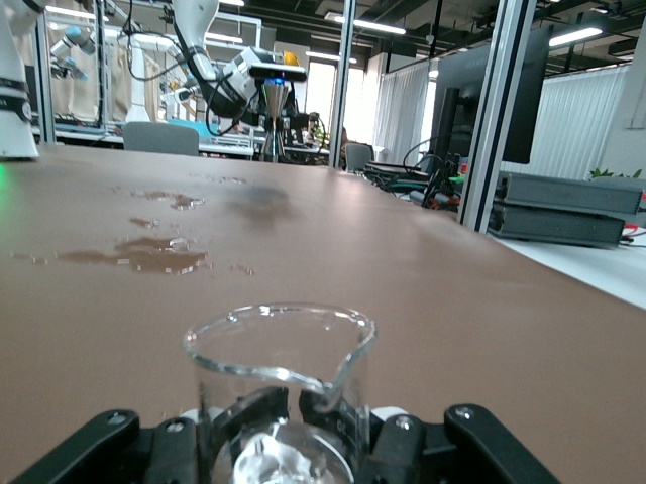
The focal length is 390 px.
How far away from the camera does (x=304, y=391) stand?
10.8 cm

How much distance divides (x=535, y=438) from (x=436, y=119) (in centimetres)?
127.4

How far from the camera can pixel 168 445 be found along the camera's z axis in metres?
0.104

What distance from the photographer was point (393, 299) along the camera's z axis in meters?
0.366

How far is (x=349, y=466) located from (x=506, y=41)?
2.269 feet

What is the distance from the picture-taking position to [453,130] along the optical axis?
124.3cm

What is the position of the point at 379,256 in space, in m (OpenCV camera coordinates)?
(0.069, 0.017, 0.499)

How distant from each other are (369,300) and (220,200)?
498mm

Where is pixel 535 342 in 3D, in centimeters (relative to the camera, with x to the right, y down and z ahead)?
(16.9, 8.0, 31.2)

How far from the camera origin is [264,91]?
848 mm

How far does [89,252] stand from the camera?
1.326 feet

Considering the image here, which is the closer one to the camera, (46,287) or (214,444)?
(214,444)

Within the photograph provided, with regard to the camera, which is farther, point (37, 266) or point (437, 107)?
point (437, 107)

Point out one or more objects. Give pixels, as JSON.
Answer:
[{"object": "clear glass beaker", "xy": [278, 388]}]

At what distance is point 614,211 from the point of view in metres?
0.733

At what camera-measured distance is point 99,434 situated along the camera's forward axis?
0.304 ft

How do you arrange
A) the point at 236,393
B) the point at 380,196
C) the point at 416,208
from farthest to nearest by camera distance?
the point at 380,196 → the point at 416,208 → the point at 236,393

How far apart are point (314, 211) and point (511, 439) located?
2.212 feet
